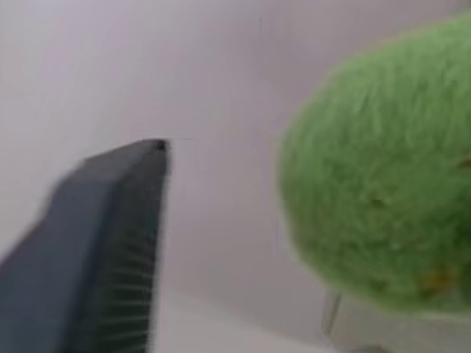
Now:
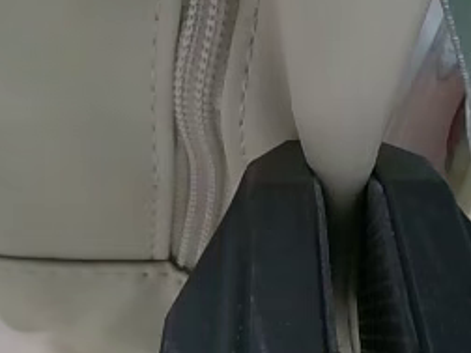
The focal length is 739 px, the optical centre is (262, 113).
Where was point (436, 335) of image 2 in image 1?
on the gripper
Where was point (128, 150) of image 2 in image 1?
out of view
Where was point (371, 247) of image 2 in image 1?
on the gripper
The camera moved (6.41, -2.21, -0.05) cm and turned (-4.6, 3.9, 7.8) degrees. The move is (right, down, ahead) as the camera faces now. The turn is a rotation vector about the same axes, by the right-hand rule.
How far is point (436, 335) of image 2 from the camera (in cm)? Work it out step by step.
In image 1: it moves with the camera, so can't triangulate
Estimated depth ~ 6.3 cm
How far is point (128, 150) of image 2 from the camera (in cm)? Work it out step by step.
In image 1: out of view, so can't triangulate
Estimated depth ~ 11.8 cm
